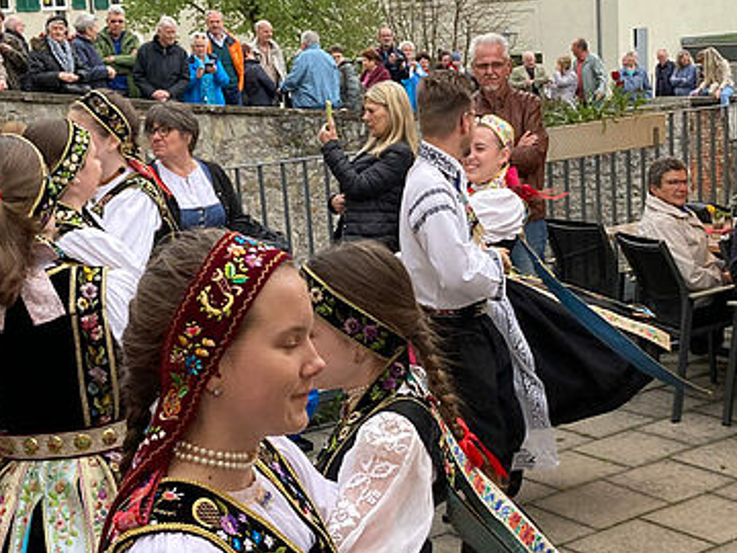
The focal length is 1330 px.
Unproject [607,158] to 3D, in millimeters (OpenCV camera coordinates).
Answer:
(1697, -837, 9380)

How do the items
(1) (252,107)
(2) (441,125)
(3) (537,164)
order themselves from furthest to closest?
1. (1) (252,107)
2. (3) (537,164)
3. (2) (441,125)

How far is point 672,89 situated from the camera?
70.2ft

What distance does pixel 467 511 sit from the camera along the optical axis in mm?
2631

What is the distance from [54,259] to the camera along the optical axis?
319cm

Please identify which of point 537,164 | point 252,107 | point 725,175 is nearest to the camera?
point 537,164

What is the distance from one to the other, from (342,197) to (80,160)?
2.21m

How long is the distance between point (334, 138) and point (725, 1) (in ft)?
107

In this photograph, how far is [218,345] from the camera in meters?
1.86

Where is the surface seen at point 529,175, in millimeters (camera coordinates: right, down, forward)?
(976, -615, 8026)

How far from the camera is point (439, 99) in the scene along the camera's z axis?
5.01 m

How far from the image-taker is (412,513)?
2.35 metres

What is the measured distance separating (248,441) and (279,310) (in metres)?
0.19

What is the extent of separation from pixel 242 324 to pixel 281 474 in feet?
1.06

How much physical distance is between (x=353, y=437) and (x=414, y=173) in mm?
2454

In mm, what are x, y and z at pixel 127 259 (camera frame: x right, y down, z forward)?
(-731, -53, 4082)

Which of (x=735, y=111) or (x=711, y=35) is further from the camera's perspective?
(x=711, y=35)

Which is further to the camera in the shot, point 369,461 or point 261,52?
point 261,52

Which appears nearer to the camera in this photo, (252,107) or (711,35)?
(252,107)

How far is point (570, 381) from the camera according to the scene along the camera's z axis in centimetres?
585

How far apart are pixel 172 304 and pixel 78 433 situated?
1338mm

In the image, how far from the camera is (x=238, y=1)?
29.3 m

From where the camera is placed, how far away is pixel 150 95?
49.5 feet
